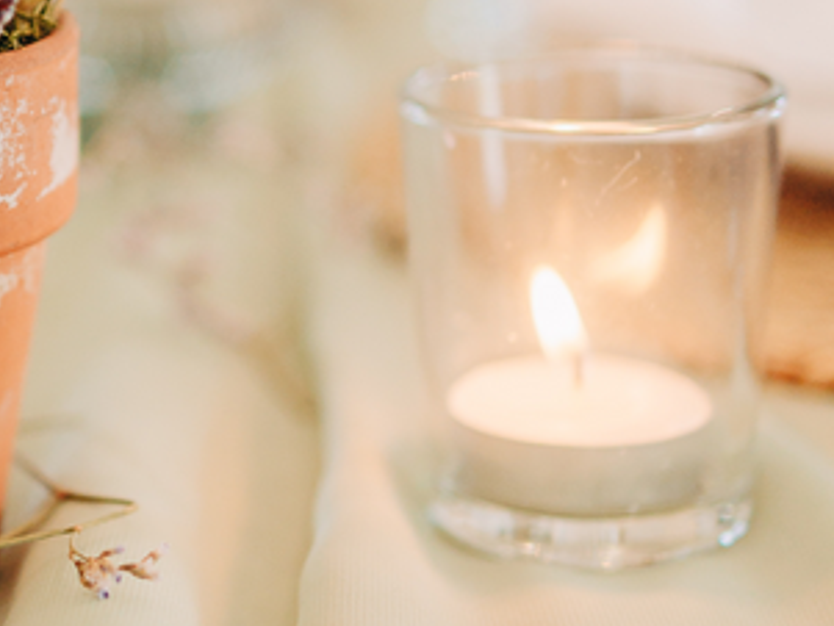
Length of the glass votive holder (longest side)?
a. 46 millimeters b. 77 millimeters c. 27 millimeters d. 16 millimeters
b
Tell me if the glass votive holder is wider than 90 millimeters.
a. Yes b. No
b
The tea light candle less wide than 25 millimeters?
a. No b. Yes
a
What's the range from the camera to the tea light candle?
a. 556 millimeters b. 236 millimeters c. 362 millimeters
c
